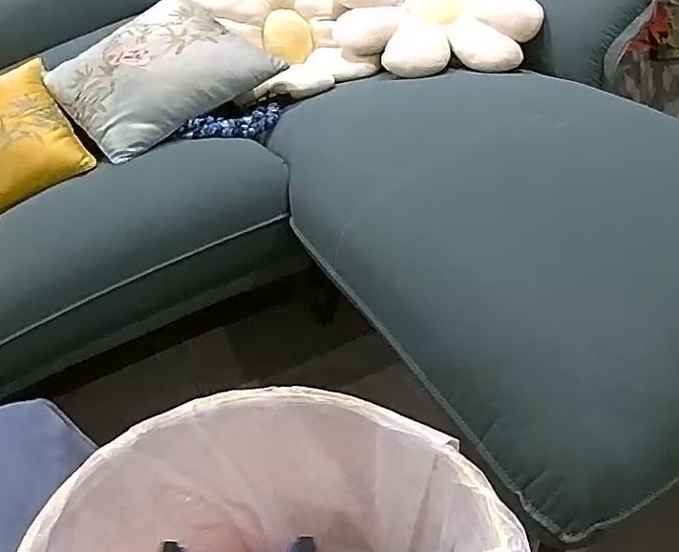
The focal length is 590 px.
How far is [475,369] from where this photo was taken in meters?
0.577

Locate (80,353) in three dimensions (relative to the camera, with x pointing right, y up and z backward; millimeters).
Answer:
(-457, -127, -974)

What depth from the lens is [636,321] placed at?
548mm

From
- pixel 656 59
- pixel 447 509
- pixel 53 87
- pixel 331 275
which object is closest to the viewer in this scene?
pixel 447 509

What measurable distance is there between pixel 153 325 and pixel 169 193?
241mm

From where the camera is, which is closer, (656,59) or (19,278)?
(19,278)

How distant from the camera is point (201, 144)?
1.129 metres

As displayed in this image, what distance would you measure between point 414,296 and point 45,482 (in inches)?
17.32

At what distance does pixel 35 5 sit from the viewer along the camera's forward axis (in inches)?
50.78

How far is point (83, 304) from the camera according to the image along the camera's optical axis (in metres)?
0.928

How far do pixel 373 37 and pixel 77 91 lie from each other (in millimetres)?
678

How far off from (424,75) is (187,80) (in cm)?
50.0

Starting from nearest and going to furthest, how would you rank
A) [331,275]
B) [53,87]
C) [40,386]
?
[331,275]
[40,386]
[53,87]

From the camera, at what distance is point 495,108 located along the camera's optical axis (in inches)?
40.50

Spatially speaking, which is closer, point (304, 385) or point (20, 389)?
point (20, 389)

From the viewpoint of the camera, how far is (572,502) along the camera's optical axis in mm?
459

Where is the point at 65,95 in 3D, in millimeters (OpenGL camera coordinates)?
(-589, 440, -1202)

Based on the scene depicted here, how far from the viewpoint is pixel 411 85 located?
1199mm

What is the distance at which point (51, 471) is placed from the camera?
42.4 cm

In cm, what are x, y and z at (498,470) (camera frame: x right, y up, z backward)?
(15.7, -17.7, -53.1)

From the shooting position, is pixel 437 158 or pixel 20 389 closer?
pixel 437 158

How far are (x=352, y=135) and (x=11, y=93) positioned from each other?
793 millimetres

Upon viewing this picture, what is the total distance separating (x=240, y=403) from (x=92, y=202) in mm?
810
